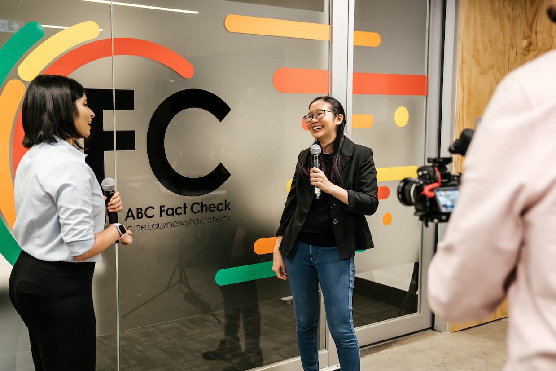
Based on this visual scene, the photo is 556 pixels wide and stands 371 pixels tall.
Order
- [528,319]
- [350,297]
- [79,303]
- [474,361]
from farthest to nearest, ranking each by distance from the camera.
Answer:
[474,361] > [350,297] > [79,303] > [528,319]

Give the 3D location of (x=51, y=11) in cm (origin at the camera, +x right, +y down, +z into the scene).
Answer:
(-109, -84, 282)

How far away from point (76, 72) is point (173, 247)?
107 centimetres

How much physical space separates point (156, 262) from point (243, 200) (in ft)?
2.19

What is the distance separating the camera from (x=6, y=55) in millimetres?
2727

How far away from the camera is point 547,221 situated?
3.13ft

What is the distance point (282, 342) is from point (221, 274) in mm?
733

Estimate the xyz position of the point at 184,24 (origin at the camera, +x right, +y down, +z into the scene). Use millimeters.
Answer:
(-521, -902, 3251)

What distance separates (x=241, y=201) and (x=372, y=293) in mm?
1486

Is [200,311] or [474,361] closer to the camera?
[200,311]

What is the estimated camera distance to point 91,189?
94.0 inches

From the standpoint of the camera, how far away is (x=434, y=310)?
1138mm

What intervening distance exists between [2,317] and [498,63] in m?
4.17

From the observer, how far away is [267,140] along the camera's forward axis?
12.0 feet

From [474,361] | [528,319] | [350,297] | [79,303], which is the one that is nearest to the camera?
[528,319]

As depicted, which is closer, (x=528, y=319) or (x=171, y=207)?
(x=528, y=319)

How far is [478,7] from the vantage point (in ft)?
15.2

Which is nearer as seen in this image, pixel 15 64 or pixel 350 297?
pixel 15 64

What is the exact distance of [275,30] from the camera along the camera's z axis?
11.9 feet

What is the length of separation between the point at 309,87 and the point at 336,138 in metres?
0.66

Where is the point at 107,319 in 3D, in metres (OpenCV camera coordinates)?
(-0.91, 0.72, 3.10)

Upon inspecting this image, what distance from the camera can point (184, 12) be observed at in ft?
10.6

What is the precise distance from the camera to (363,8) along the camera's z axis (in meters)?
4.13
